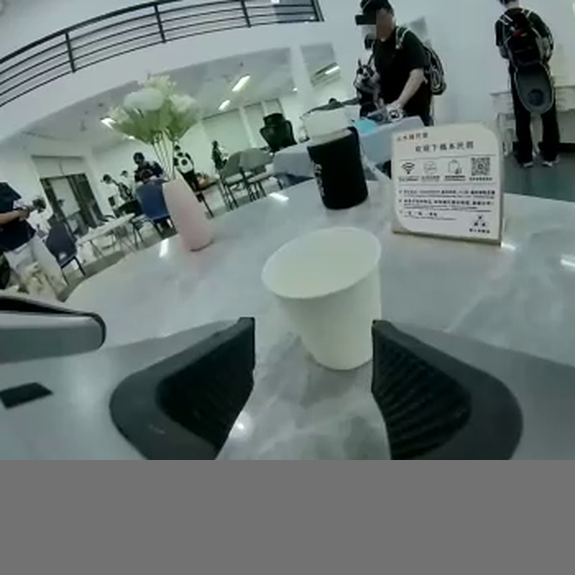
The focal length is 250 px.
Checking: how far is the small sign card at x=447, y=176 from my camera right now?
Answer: I'd say 0.22 m.
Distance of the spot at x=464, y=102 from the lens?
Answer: The depth is 2.28 m.
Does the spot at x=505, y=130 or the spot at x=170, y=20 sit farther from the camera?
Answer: Probably the spot at x=170, y=20.
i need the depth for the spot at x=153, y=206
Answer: The camera is 2.77 m from the spot at x=153, y=206.
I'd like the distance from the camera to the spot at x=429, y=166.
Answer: 0.23 m, roughly.
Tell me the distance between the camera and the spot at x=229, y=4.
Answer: Looks like 3.12 m.
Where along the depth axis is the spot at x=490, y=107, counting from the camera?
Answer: Roughly 2.04 m from the viewpoint.
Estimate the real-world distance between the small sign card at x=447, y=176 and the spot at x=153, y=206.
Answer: Close to 3.10 m.
